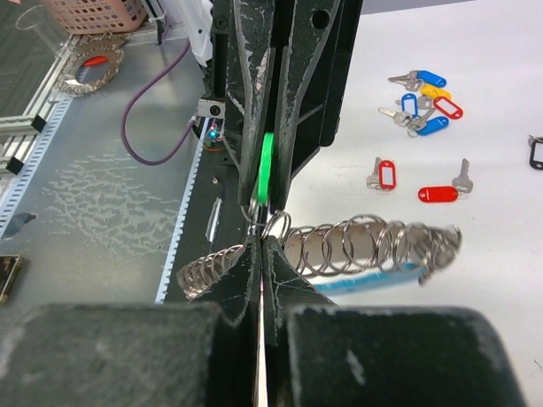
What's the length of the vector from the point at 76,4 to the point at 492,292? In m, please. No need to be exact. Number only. 0.95
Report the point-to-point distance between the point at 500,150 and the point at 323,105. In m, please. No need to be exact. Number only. 0.41
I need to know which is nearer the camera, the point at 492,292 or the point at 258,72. point at 258,72
